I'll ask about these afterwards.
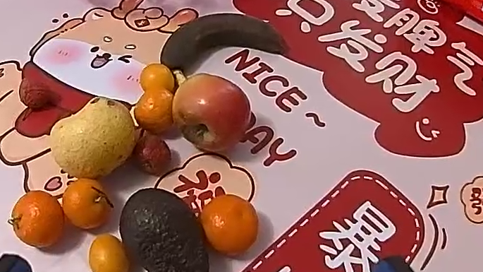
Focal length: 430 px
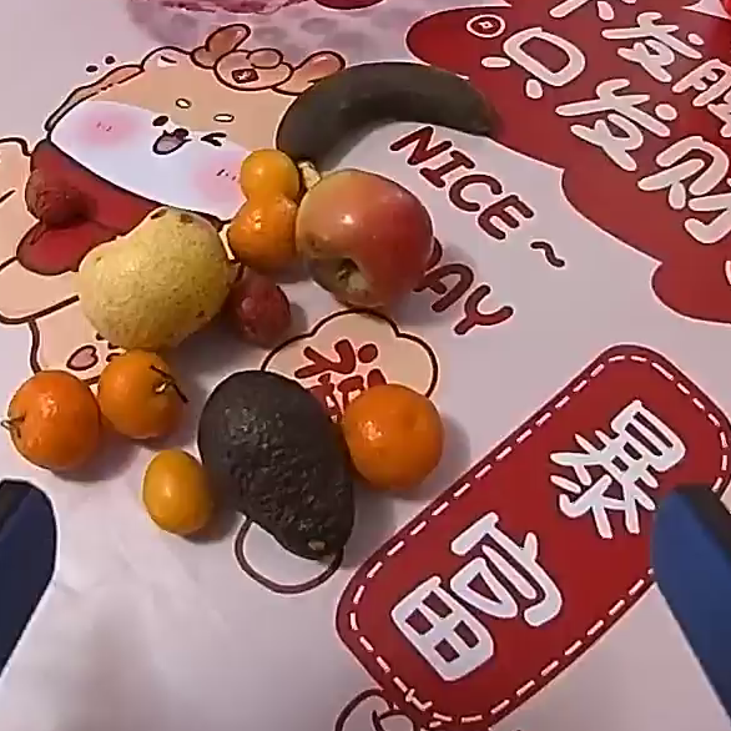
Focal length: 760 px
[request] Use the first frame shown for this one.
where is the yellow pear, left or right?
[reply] left
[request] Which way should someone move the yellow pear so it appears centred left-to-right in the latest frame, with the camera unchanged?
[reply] right
